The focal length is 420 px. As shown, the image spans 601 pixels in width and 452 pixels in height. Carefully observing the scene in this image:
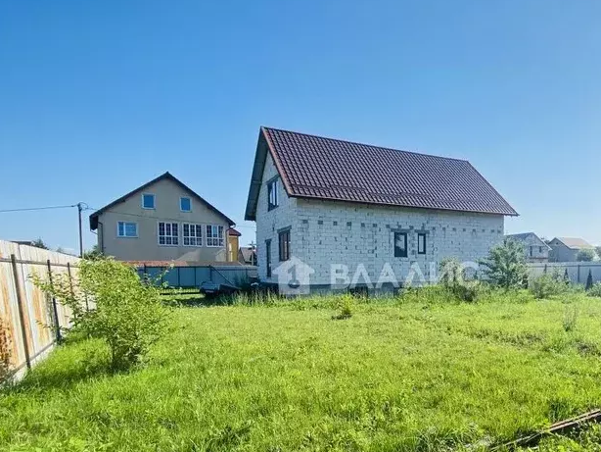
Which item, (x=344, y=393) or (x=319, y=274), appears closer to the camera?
(x=344, y=393)

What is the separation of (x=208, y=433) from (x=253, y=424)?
1.27 feet

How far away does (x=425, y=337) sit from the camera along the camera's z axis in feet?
24.5

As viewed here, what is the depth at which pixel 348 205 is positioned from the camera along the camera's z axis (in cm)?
1771

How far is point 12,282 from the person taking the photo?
20.7 feet

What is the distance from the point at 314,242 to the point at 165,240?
65.3 feet

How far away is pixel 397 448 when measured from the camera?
10.2 ft

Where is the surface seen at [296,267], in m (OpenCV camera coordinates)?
(-0.10, 1.73, 17.17)

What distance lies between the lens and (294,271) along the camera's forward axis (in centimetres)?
1722

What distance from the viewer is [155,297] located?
21.9 ft

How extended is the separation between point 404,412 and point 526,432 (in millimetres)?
1107

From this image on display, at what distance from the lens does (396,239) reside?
1838cm

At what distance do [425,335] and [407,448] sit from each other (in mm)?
4862

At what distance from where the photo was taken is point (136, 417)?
13.5 ft

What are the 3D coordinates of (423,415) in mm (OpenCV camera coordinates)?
(1166, 1809, 3692)

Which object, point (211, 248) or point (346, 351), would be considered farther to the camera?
point (211, 248)

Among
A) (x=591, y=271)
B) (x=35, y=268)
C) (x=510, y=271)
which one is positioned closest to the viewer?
(x=35, y=268)

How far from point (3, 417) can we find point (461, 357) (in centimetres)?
538

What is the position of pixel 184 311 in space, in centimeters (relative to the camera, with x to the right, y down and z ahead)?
(-364, 283, 1413)

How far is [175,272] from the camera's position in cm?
2942

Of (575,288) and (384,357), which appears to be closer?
(384,357)

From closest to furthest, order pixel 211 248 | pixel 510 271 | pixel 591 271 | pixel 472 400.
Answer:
pixel 472 400 < pixel 510 271 < pixel 591 271 < pixel 211 248

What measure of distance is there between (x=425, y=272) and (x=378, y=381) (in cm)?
1467
